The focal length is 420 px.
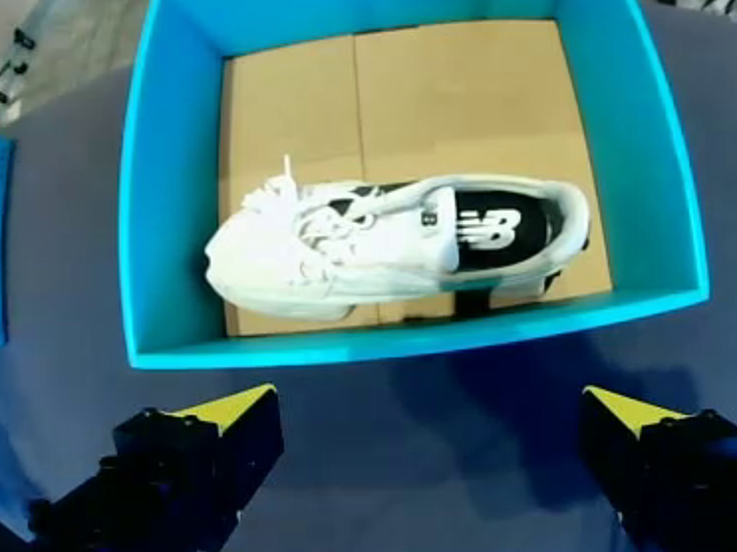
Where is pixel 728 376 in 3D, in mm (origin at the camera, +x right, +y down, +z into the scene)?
(366, 117, 307)

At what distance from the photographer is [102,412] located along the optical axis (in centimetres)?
40.2

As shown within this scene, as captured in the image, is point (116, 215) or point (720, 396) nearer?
point (720, 396)

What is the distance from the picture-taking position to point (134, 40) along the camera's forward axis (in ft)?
4.341

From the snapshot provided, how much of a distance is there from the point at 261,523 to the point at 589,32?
0.563 metres

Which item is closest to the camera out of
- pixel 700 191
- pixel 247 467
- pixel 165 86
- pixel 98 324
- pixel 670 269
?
pixel 247 467

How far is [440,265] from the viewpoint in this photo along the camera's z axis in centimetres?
24.0

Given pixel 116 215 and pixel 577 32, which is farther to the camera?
pixel 116 215

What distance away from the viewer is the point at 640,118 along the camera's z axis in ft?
0.774

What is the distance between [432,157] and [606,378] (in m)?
0.259

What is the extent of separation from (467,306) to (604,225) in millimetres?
144

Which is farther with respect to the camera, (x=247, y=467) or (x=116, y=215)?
(x=116, y=215)

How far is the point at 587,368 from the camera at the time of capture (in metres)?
0.333

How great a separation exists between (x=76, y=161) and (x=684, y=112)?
0.718 metres

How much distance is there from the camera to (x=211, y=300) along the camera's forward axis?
35.8cm

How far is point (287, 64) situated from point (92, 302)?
34.1 cm

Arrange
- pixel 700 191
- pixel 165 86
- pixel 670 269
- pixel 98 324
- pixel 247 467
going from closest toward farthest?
pixel 247 467 → pixel 670 269 → pixel 165 86 → pixel 700 191 → pixel 98 324

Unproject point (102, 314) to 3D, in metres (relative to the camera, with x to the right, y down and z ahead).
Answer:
(-0.304, 0.049, 0.405)

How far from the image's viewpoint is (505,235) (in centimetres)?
29.8

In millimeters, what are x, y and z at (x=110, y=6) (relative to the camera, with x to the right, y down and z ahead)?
(-1273, -1186, 1373)

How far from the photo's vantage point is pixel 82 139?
0.425 m

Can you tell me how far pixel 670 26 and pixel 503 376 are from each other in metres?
0.444

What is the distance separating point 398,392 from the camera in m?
0.356
